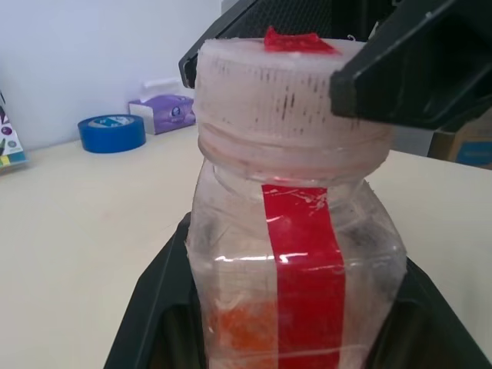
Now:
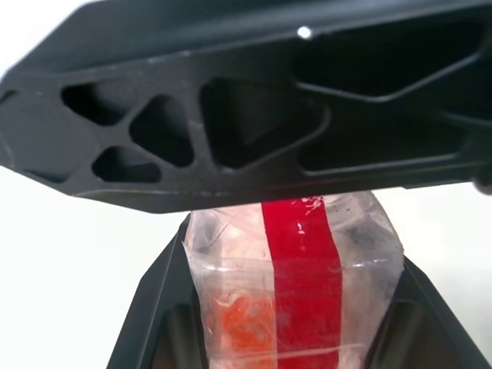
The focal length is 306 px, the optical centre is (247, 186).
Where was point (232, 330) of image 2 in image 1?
moved
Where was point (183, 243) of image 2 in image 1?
on the gripper
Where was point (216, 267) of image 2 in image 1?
moved
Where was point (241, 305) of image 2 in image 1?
moved
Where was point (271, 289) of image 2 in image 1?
moved
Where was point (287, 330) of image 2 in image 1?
moved
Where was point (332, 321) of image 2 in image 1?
moved
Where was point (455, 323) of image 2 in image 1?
on the gripper
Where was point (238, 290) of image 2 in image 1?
moved
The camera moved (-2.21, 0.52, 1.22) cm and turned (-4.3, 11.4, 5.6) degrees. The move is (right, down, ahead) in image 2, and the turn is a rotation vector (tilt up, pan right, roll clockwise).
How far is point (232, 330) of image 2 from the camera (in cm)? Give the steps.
Match in image 1: it moved, so can't triangulate
Estimated depth ≈ 6.3 cm
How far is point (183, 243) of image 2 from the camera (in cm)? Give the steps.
Match in image 1: it moves with the camera, so can't triangulate
Estimated depth ≈ 7.0 cm
